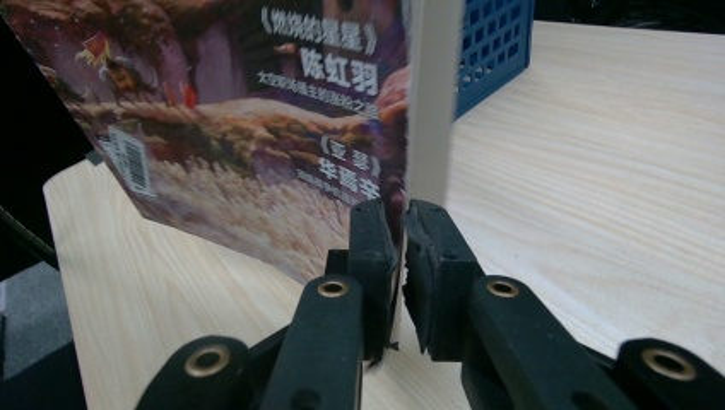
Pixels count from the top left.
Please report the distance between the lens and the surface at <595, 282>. 203 mm
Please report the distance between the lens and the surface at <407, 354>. 191 mm
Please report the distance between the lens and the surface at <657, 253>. 207 mm
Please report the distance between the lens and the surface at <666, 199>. 234 mm
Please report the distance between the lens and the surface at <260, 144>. 116 mm
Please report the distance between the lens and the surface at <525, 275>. 215 mm
